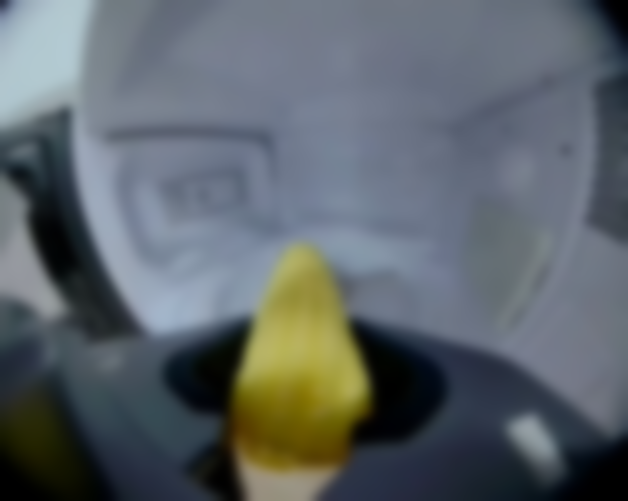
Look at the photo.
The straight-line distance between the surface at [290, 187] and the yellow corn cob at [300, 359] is 29.9 cm.
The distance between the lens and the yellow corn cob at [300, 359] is 6.6 cm.
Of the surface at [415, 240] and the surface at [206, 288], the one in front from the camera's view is the surface at [206, 288].
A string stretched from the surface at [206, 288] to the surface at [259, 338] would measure 14.3 cm.
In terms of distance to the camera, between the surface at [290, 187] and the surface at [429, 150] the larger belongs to the surface at [290, 187].
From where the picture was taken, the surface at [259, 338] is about 7.2 cm away.
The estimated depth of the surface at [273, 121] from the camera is 20.7 cm.
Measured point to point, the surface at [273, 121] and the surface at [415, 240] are 28.9 cm apart.
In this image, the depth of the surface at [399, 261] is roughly 21.2 cm.
